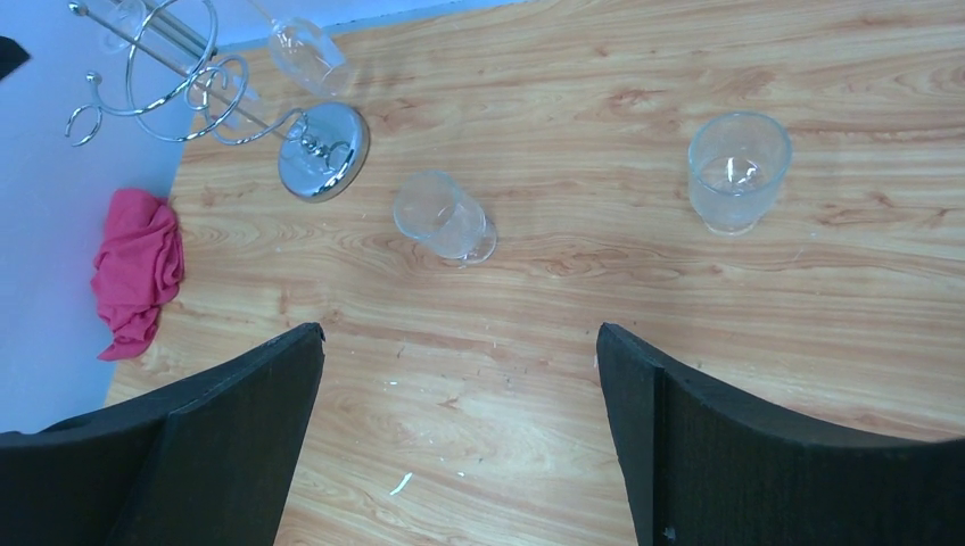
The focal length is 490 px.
Along the viewing direction, how far away is the pink cloth?
=> From where the picture was taken, the pink cloth is about 29.1 inches away.
What would a ruler say the pink cloth is, lengthwise?
=> The object referred to as the pink cloth is roughly 10.3 inches long.
